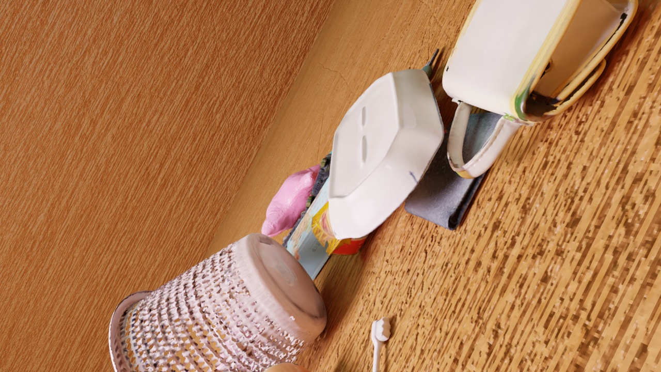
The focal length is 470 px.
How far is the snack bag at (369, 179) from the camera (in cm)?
57.0
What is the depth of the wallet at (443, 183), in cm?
46.6
